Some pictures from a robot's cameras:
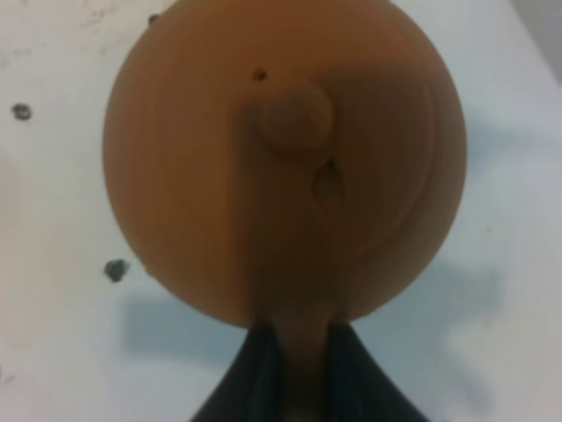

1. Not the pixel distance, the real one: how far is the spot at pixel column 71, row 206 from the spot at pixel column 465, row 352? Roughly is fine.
21 cm.
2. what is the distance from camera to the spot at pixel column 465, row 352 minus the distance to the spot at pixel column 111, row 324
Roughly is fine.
6 cm.
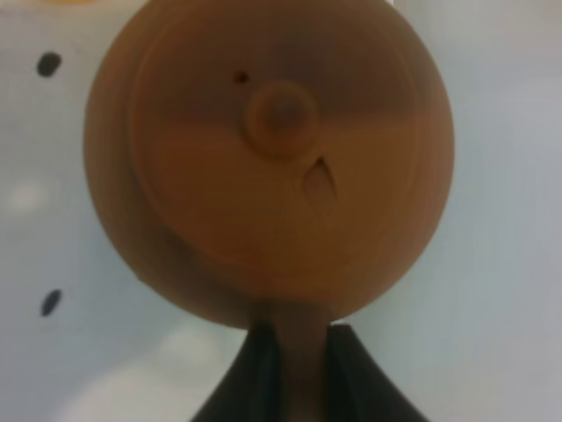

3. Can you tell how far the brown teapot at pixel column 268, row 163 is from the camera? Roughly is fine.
14 cm.
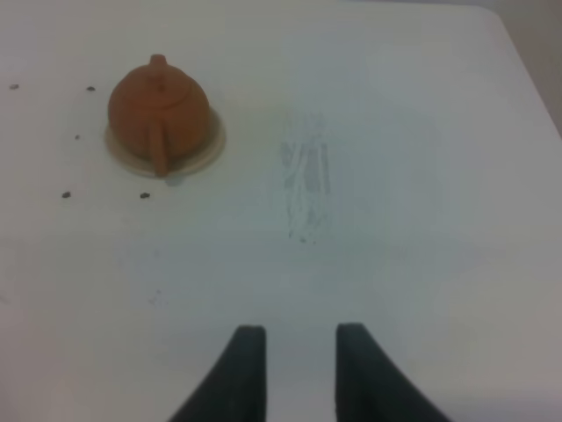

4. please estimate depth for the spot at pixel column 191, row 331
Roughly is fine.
38 cm.
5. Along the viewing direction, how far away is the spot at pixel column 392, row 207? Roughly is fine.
47 cm.
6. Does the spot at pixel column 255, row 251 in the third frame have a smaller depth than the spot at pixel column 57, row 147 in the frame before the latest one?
No.
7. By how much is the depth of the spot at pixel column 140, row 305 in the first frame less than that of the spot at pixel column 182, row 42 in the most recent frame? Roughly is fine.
36 cm.
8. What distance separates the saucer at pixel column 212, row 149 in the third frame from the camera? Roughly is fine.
50 cm.
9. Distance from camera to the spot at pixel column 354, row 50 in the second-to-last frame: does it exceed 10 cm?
Yes.
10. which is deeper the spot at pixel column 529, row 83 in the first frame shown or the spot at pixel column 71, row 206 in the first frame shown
The spot at pixel column 529, row 83 in the first frame shown.
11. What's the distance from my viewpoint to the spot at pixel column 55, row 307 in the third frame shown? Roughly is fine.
39 cm.
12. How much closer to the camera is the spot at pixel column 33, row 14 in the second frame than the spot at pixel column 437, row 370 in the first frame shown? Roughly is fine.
12 cm.
